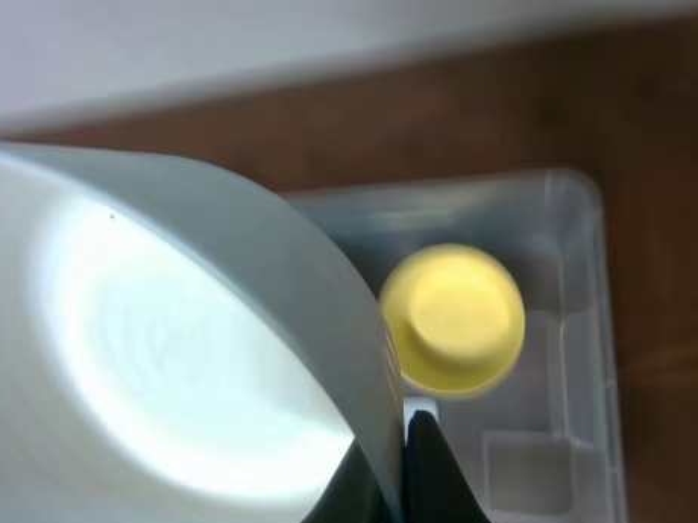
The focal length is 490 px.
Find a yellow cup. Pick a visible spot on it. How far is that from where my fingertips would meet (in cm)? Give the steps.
Where the fingertips would meet: pixel (393, 451), depth ≈ 9.5 cm
Yellow cup: pixel (451, 303), depth ≈ 44.0 cm
Forward = object depth - fingertip depth = 44.0 - 9.5 = 34.5 cm
Right of the fingertips ≈ 5.1 cm
Down from the fingertips ≈ -0.5 cm
Total distance = √(forward² + right² + down²) = √(34.5² + 5.1² + (-0.5)²) = 34.9 cm
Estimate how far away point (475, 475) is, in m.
0.432
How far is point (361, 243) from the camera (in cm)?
49.3
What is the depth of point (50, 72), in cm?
54.1
